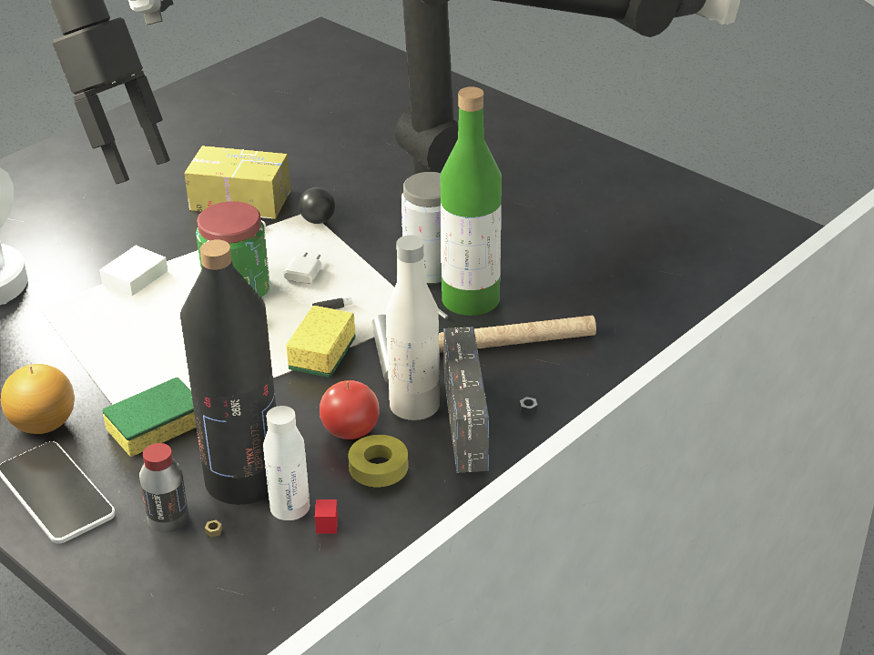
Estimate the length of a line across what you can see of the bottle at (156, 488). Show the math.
Real size ~ 4.3 cm
Edges: (142, 491), (183, 484)
Size in pixels = sqrt((183 - 142)**2 + (491 - 484)**2) = 42 px
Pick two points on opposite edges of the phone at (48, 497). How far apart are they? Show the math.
Real size ~ 7.7 cm
Edges: (29, 513), (81, 470)
Size in pixels = sqrt((81 - 29)**2 + (513 - 470)**2) = 67 px
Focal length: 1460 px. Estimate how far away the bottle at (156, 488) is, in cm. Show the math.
Distance from the camera = focal length * real size / size in pixels = 1460 * 4.3 / 42 = 149.5 cm
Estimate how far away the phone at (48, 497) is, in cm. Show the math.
Distance from the camera = focal length * real size / size in pixels = 1460 * 7.7 / 67 = 167.8 cm
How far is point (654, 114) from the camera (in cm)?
395.3
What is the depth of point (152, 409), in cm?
169.4
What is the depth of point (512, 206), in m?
2.10
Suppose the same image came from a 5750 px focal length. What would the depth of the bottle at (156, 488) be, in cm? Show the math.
Distance from the camera = focal length * real size / size in pixels = 5750 * 4.3 / 42 = 588.7 cm
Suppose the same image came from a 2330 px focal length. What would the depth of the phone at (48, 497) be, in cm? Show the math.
Distance from the camera = focal length * real size / size in pixels = 2330 * 7.7 / 67 = 267.8 cm
